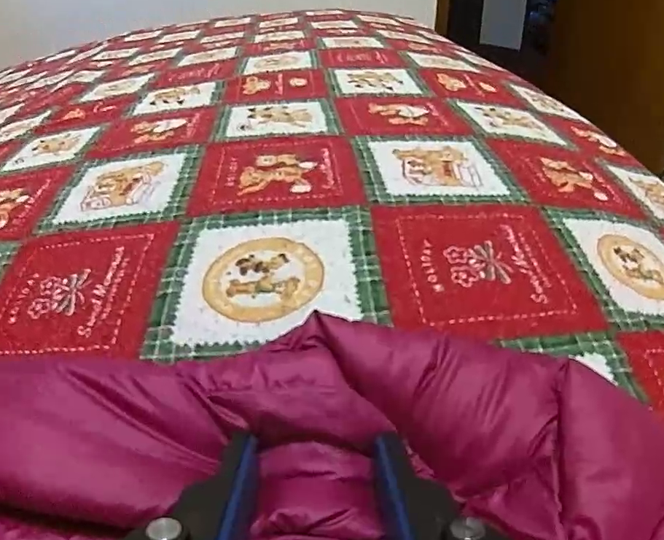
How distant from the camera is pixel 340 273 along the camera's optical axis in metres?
0.19

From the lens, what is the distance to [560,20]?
1945mm

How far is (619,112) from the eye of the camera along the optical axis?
1.71m

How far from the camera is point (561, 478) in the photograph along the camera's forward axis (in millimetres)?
93

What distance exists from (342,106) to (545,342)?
260mm

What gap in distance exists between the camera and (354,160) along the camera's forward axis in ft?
0.88

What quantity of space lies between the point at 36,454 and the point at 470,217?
0.21 m

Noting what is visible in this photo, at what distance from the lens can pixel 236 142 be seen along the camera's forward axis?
0.29 metres

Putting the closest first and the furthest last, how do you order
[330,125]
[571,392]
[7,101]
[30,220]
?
[571,392] < [30,220] < [330,125] < [7,101]

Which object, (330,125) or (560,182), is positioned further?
(330,125)

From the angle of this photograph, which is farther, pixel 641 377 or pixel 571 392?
pixel 641 377

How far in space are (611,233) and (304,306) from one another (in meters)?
0.18

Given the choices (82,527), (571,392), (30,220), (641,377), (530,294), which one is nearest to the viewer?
(82,527)

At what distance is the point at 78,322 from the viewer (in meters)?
0.17

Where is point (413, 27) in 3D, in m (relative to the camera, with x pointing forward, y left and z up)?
(0.778, -0.162, 0.481)

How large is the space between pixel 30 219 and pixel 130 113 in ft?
0.59

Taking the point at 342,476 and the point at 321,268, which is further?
the point at 321,268

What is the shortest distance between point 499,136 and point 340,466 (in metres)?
0.28

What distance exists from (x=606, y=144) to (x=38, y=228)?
447mm

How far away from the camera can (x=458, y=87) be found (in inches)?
16.05

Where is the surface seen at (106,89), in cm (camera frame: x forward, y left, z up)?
(45.6, 26.3, 22.5)

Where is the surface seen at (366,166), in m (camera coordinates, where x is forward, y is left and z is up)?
(0.264, -0.021, 0.063)

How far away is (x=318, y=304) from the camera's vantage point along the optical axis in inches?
6.82
